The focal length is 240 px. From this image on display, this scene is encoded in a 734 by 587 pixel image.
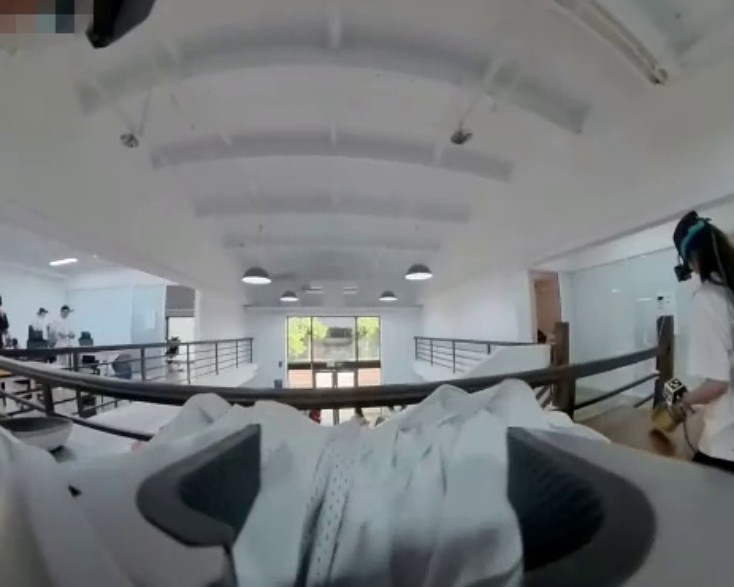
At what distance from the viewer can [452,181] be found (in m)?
3.75

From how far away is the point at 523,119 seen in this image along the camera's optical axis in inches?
89.04

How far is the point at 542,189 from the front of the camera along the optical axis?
281.8 cm

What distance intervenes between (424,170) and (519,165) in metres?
1.50

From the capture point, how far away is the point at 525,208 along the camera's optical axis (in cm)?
323.6

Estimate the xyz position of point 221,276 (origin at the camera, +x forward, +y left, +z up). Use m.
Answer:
(6.049, 3.980, 0.511)

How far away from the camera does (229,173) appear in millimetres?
3477

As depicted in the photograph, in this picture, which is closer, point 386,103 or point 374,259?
point 386,103

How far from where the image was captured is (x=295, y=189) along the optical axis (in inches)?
159.63

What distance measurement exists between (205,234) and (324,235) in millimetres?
2756

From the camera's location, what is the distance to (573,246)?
2.42m

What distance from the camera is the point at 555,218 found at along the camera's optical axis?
2.66 meters

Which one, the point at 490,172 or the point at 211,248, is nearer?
the point at 490,172

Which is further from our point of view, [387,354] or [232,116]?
[387,354]

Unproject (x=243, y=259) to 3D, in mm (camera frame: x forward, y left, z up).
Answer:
(6192, 3370, 970)

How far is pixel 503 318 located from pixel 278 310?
652.7 cm

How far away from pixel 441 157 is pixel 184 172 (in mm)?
4018
